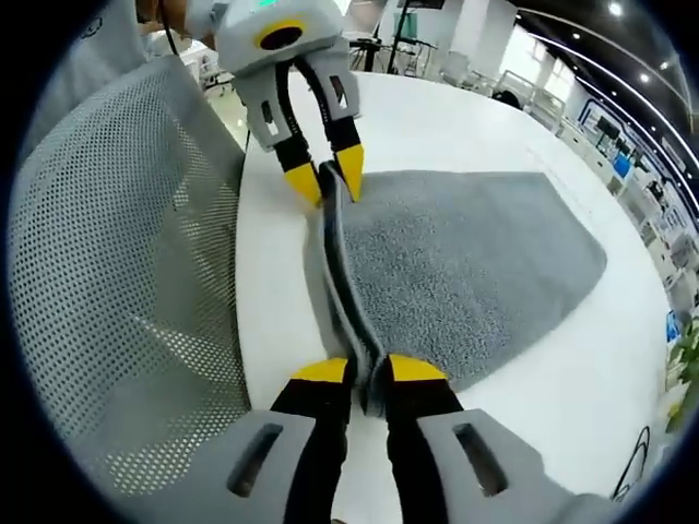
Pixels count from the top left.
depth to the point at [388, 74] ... 601 mm.
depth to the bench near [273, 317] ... 135 mm.
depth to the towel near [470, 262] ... 167 mm.
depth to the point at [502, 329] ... 138 mm.
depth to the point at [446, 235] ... 180 mm.
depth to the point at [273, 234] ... 171 mm.
